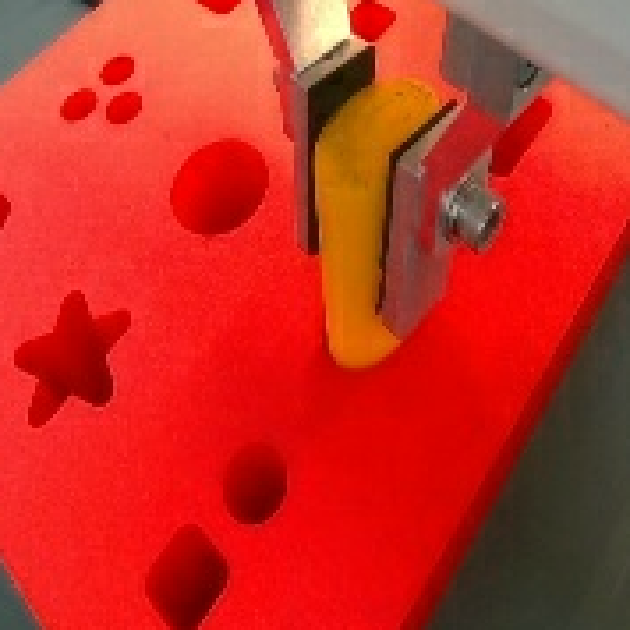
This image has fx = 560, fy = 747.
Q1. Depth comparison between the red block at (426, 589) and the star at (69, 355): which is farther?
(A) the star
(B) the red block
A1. A

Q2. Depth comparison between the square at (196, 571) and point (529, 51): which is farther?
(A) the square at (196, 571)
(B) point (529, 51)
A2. A

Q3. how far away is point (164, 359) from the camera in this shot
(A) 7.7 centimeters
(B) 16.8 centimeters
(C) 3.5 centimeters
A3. B

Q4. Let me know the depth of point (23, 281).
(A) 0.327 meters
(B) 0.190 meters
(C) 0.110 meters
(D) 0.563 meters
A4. B

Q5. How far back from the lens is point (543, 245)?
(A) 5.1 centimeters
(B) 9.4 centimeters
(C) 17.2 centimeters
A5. C

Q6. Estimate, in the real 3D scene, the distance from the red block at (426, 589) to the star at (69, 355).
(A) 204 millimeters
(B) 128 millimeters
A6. B

